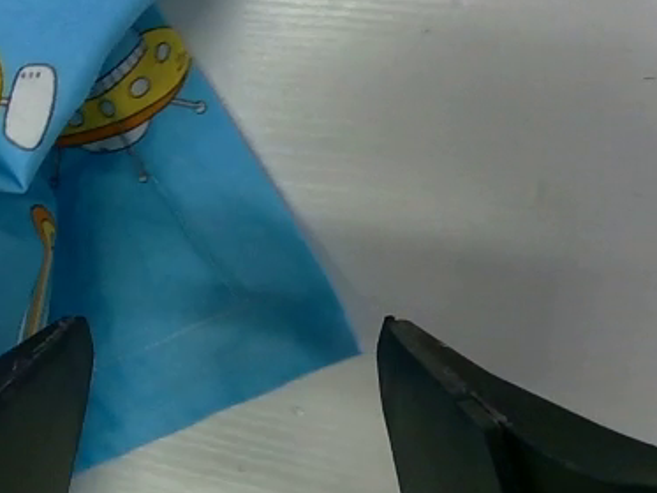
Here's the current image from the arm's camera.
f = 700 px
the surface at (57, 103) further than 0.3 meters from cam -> No
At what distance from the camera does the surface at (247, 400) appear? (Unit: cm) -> I'd say 19.7 centimeters.
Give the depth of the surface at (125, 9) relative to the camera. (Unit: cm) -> Its depth is about 13.2 centimeters.
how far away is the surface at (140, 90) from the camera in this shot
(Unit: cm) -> Its depth is about 17.2 centimeters.
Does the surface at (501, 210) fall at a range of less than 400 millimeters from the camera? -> Yes
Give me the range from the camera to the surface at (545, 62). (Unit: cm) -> The depth is 16.6 centimeters.
